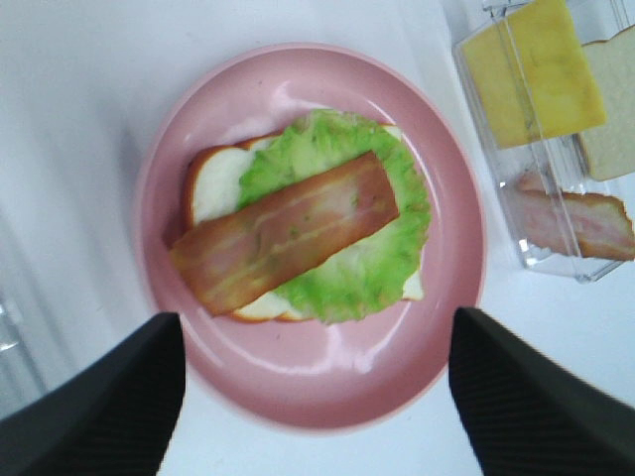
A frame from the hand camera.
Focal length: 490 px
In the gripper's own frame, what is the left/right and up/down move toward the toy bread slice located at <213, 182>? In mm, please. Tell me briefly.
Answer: Go 48mm left and 2mm up.
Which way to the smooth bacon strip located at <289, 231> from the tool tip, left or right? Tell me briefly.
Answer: My answer: left.
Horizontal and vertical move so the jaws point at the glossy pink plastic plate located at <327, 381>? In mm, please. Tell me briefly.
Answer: The offset is 9mm right and 115mm down.
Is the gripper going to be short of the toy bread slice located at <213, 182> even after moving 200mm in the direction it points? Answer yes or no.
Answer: no
